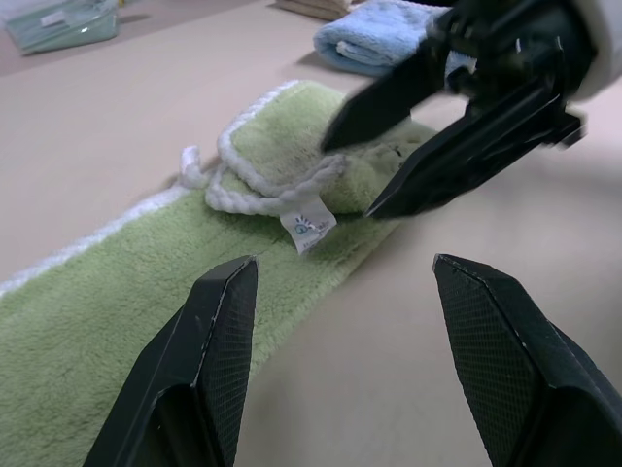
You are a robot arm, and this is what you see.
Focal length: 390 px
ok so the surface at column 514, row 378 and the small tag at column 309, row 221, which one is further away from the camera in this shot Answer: The small tag at column 309, row 221
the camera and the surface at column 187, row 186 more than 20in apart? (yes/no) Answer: No
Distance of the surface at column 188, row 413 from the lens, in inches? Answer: 2.4in
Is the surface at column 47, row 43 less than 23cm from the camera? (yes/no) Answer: No
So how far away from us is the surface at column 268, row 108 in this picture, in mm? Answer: 238mm
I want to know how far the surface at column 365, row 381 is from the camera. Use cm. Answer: 14.1cm
